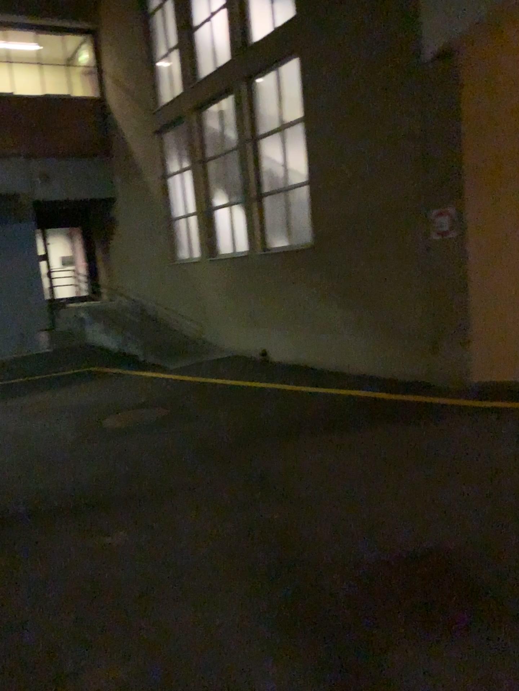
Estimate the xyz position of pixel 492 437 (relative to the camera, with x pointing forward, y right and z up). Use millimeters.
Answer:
(4605, 1883, -802)

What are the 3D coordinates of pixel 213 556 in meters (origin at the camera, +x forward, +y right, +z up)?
(3.14, -0.25, -1.20)

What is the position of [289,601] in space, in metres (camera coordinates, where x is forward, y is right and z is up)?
(2.63, 0.14, -1.22)

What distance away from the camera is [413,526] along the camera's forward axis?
129 inches

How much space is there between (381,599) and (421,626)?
0.25 metres

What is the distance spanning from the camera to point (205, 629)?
249 centimetres

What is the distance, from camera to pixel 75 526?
3.77m

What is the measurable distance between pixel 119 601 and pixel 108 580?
0.25m

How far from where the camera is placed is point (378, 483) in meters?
3.93

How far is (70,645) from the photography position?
2.48 m

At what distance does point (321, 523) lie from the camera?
135 inches

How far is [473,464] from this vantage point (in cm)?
410

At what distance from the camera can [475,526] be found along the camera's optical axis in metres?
3.21

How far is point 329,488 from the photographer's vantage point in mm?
3936
